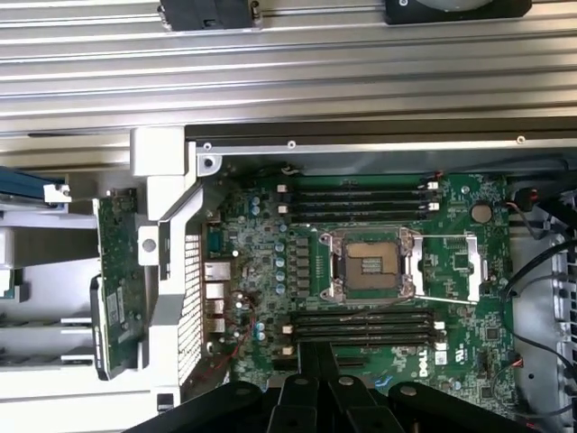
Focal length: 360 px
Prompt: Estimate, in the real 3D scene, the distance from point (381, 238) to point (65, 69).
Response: 15 in

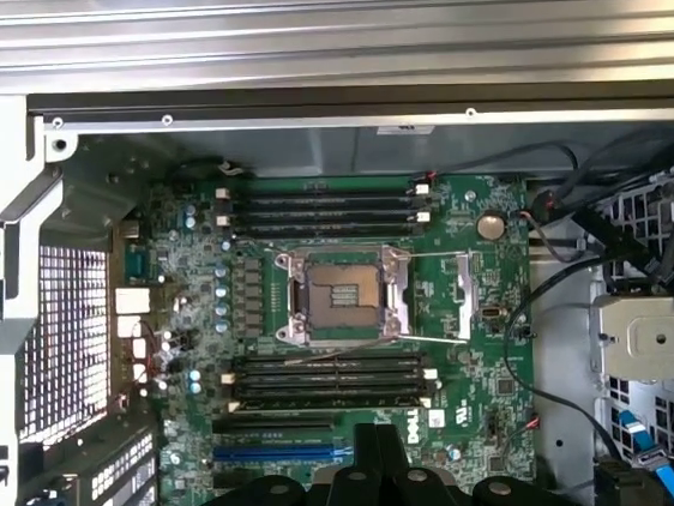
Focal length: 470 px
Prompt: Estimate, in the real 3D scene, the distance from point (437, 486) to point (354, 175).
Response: 11 in

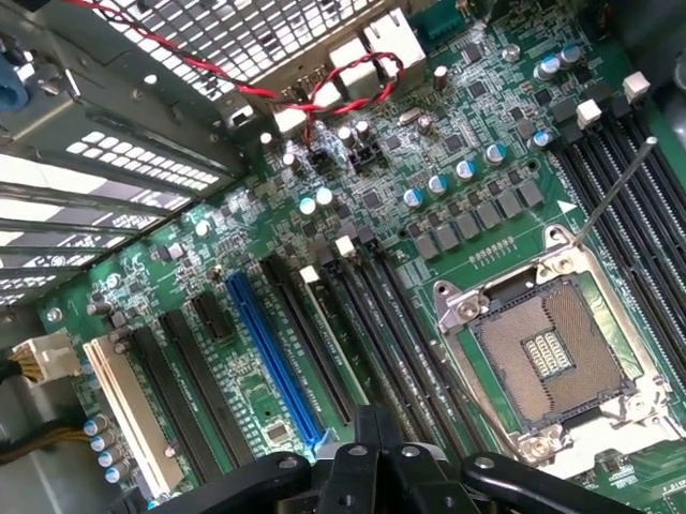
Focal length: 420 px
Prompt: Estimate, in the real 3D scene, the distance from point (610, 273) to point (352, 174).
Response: 5 in

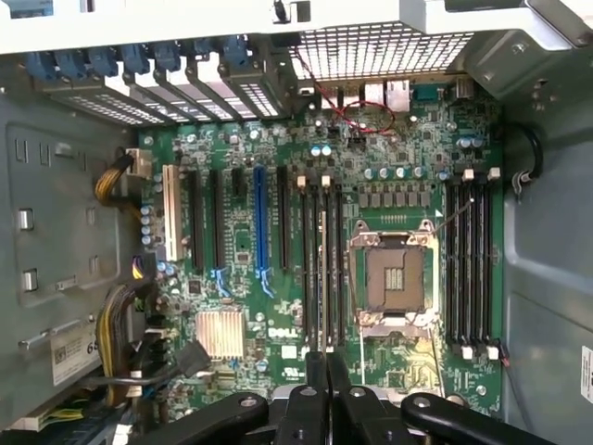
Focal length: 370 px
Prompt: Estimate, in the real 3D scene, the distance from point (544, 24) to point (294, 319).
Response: 11 in

